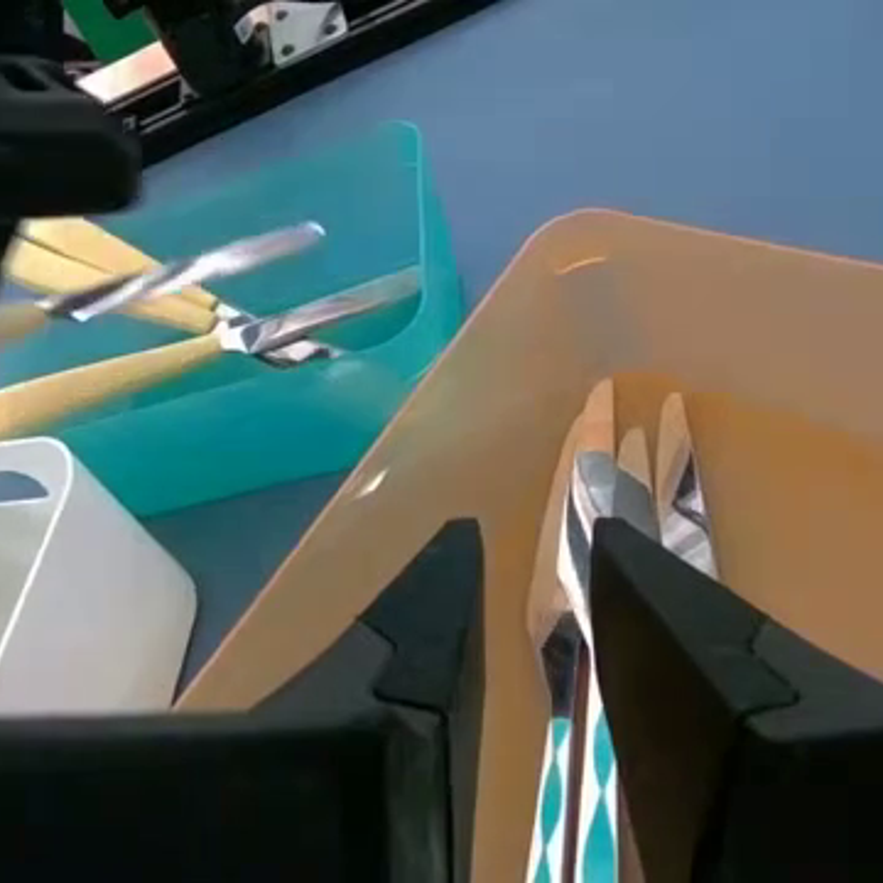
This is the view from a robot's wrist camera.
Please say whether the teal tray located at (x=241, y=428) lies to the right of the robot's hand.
No.
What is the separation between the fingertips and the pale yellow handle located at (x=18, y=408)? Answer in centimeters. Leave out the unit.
23.7
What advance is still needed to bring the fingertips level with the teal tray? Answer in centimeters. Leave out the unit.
17.8
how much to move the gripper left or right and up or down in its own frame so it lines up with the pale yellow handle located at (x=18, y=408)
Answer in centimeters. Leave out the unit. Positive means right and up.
[-16.3, -3.3]
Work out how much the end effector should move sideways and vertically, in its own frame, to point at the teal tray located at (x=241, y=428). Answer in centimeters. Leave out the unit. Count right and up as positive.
[-8.7, -4.3]
